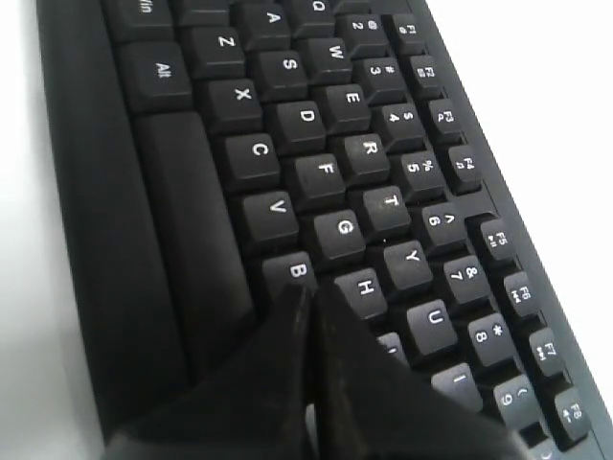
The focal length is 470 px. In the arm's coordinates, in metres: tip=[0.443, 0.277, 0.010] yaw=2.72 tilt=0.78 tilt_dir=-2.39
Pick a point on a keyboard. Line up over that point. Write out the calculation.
Keyboard: pixel (252, 148)
Where the gripper would land: (304, 344)
Offset right in the image ≈ -0.017 m
Offset up in the image ≈ 0.055 m
Image right, in the arm's axes = (cos(yaw), sin(yaw)) = (cos(2.72), sin(2.72)) = (-0.912, 0.409)
Image up, in the arm's axes = (-sin(yaw), cos(yaw)) = (-0.409, -0.912)
Move = offset right × image right + offset up × image up = -0.017 × (-0.912, 0.409) + 0.055 × (-0.409, -0.912) = (-0.007, -0.057) m
Target = tip + move = (0.443, 0.277) + (-0.007, -0.057) = (0.436, 0.220) m
Distance to move = √((-0.007)² + (-0.057)²) = 0.057 m
Lined up before moving (within 0.02 m)? 0.057 ≥ 0.02, so no
